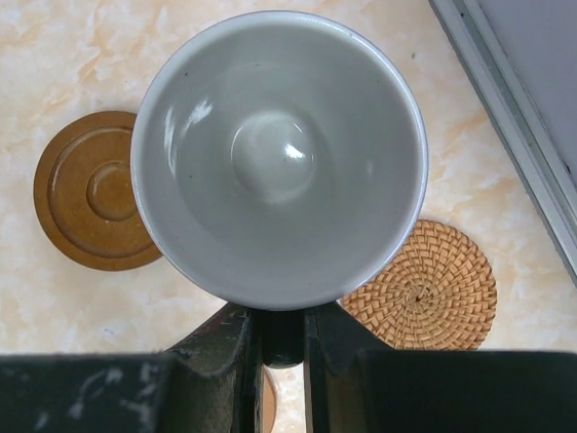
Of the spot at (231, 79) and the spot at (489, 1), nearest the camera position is the spot at (231, 79).
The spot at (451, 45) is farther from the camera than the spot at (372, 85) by 17.6 centimeters.
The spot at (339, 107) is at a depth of 11.8 centimeters.
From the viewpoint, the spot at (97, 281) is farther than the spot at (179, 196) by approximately 17.2 centimeters.
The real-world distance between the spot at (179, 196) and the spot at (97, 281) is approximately 20.8 centimeters.
